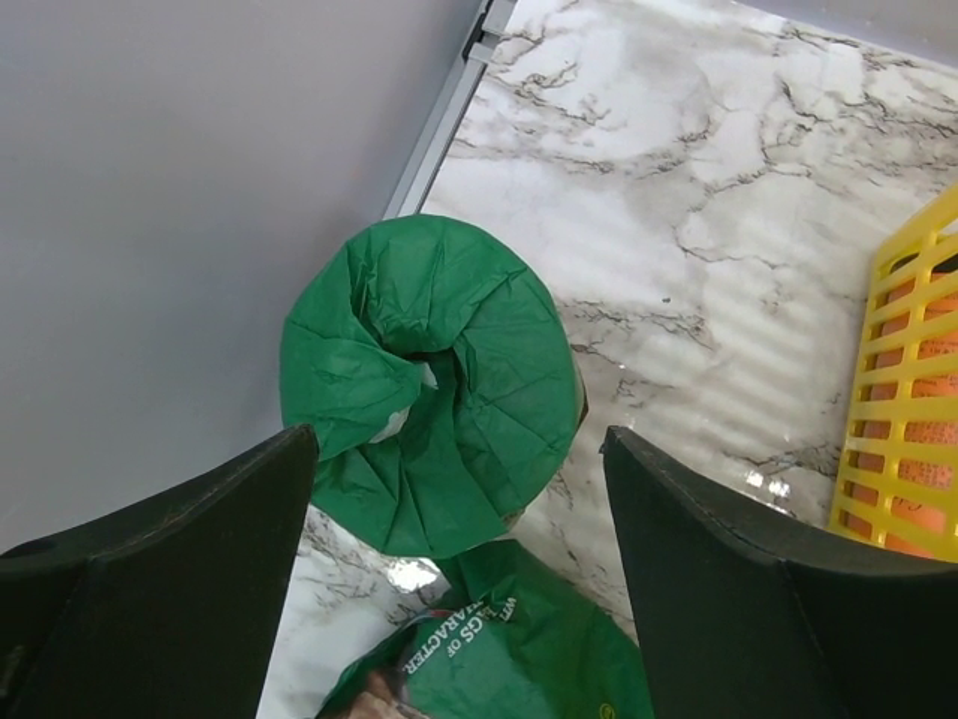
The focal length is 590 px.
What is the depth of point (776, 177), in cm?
29.6
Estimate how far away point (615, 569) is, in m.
0.301
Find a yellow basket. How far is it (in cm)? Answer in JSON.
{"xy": [895, 487], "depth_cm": 21.6}
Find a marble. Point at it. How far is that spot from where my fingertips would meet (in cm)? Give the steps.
Where the fingertips would meet: pixel (457, 440), depth ≈ 14.9 cm
Marble: pixel (699, 165), depth ≈ 30.2 cm
Ahead = object depth - fingertip depth = 30.2 - 14.9 = 15.3 cm
Right of the fingertips ≈ 11.9 cm
Down from the fingertips ≈ -12.3 cm
Distance = √(ahead² + right² + down²) = √(15.3² + 11.9² + (-12.3)²) = 23.0 cm
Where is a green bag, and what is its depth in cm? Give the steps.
Location: (427, 336)
Edges: (319, 505), (530, 270)
Size in the image = √((530 - 319)² + (505 - 270)²) = 316 px
Physical size ≈ 11.0 cm
Distance from the camera = focal length · physical size / size in the image = 590 · 11.0 / 316 = 20.5 cm
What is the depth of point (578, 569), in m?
0.304
